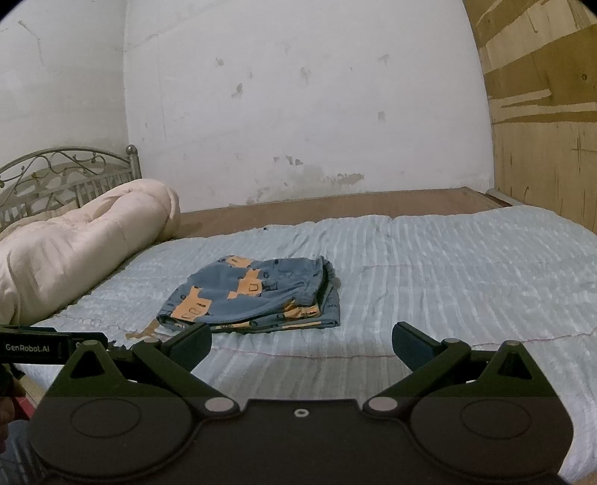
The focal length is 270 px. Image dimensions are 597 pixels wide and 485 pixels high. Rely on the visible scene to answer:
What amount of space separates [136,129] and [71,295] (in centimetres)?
173.7

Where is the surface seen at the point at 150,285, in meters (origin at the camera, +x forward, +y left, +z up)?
(0.525, 0.314, -0.062)

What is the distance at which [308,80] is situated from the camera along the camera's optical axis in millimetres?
1312

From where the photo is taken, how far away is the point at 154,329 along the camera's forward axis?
336 millimetres

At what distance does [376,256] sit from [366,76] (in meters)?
1.24

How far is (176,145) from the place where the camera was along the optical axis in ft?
5.42

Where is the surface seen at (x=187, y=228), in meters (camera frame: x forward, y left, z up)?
(1.301, 0.557, 0.134)

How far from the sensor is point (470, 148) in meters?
1.22

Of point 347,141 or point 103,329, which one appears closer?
point 103,329

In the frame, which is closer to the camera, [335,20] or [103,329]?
[103,329]

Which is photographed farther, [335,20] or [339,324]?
[335,20]

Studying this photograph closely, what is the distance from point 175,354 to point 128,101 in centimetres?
235.4

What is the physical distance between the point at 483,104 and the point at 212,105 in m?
1.58

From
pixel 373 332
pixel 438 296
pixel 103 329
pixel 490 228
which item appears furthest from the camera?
pixel 490 228

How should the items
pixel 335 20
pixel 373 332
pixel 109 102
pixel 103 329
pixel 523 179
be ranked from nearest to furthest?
pixel 373 332, pixel 103 329, pixel 523 179, pixel 335 20, pixel 109 102

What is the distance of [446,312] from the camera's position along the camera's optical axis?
275 mm

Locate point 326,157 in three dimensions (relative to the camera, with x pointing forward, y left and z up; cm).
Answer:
(145.3, -14.3, 53.7)

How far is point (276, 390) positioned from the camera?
21.3 cm

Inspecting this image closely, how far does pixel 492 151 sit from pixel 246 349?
1572 mm

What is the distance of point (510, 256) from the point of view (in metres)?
0.37

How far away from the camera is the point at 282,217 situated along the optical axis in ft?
3.83

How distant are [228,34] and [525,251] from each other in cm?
185.0

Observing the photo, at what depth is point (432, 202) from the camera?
1052 mm
